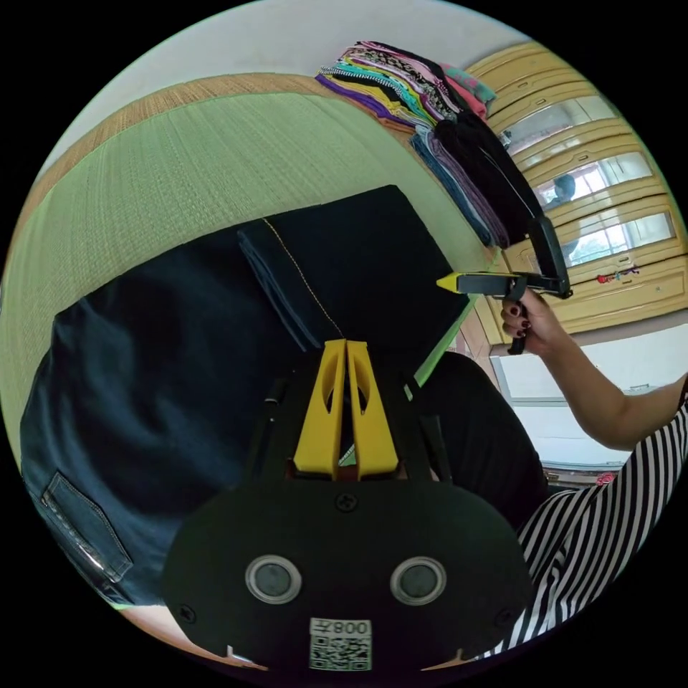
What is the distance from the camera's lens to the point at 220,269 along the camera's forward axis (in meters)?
0.209

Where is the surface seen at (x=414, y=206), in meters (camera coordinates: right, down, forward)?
(0.174, -0.379, 0.434)

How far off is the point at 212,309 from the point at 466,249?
2.249ft

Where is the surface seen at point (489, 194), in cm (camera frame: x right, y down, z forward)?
(51.0, -56.4, 48.3)

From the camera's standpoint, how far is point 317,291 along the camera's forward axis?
0.860ft

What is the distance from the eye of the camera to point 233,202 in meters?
0.233

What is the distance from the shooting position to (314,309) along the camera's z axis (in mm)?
260

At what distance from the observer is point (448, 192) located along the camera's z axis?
57.0cm

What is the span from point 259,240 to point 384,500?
0.281 m

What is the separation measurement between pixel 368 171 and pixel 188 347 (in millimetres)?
527

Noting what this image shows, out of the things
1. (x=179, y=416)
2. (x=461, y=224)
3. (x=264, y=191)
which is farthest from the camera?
(x=461, y=224)

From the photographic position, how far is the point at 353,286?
28.8cm

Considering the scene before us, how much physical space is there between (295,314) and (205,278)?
125 millimetres

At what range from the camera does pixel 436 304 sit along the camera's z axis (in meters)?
0.358

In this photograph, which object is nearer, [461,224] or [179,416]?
[179,416]

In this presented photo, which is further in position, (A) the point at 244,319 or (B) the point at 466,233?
(B) the point at 466,233

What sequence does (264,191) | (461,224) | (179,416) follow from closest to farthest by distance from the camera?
(179,416), (264,191), (461,224)

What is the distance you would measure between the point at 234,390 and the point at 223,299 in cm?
10.8

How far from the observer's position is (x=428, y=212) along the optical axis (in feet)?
1.516

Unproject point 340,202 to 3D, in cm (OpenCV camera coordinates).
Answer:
(-1.5, -26.2, 29.9)

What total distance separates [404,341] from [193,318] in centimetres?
29.7

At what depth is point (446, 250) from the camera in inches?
18.54
